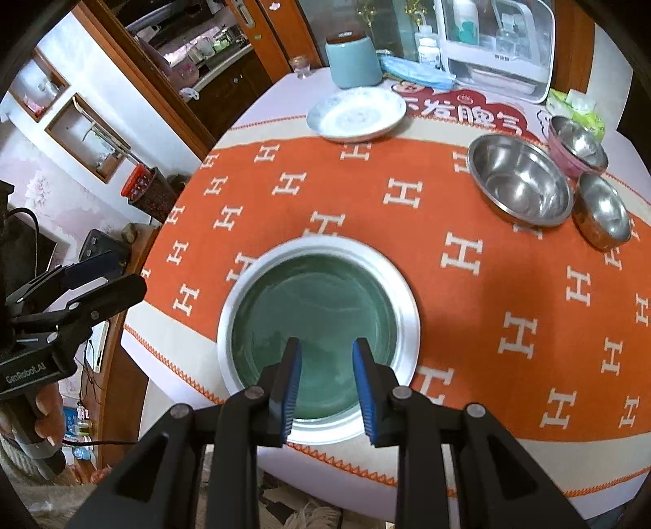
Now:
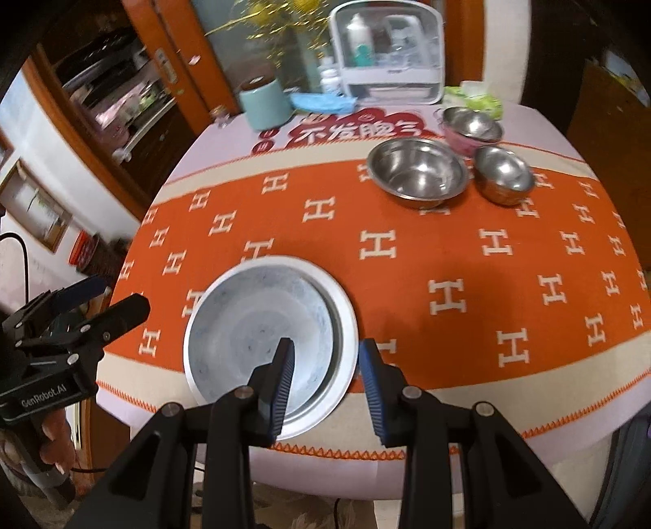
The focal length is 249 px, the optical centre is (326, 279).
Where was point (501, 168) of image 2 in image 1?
[602, 204]
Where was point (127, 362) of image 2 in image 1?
[159, 313]
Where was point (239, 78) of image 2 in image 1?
[325, 31]
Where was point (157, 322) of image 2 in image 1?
[198, 280]
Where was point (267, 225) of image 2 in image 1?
[341, 198]
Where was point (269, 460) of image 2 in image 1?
[284, 456]
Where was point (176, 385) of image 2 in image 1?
[205, 354]
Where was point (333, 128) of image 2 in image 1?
[427, 102]
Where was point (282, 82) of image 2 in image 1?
[374, 42]
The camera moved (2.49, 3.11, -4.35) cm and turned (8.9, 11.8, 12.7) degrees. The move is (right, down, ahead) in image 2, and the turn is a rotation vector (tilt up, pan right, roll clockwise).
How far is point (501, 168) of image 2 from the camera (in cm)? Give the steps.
Match in image 1: (602, 204)
Lens distortion: too large to triangulate
Depth ~ 30.0 cm
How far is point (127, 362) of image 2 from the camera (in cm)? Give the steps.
Match in image 1: (159, 313)
Lens distortion: too large to triangulate
Depth ~ 31.3 cm
